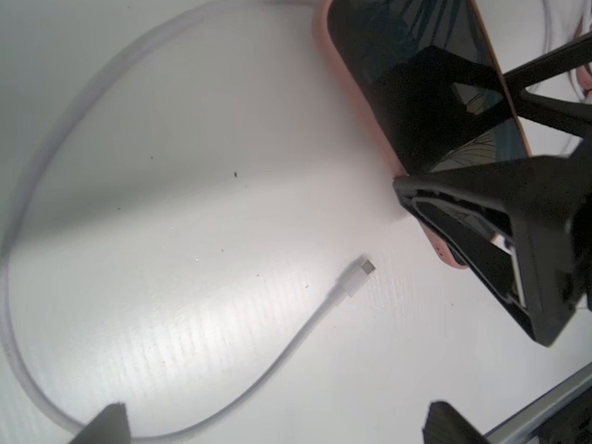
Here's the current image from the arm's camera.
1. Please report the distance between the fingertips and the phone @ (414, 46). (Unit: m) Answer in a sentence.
Right now, the phone @ (414, 46) is 0.160 metres from the gripper tips.
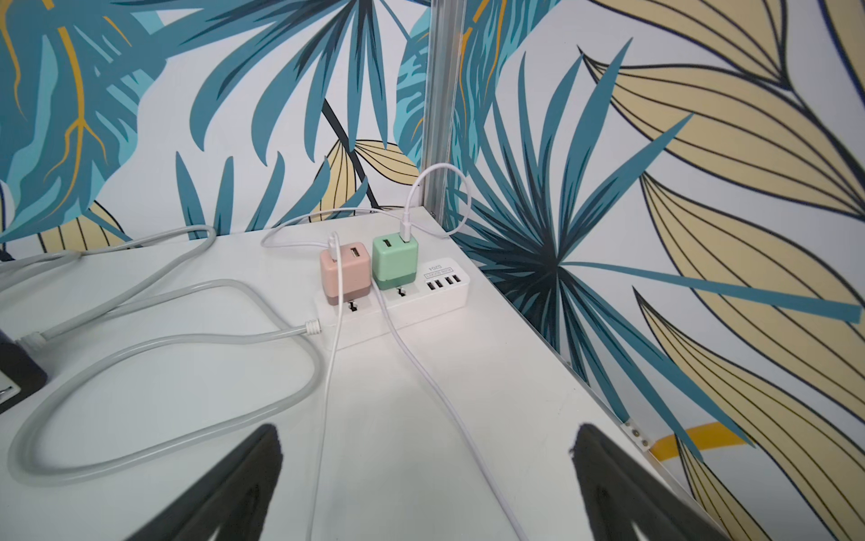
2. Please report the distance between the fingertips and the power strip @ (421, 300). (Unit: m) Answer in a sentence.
Right now, the power strip @ (421, 300) is 0.218 metres from the gripper tips.
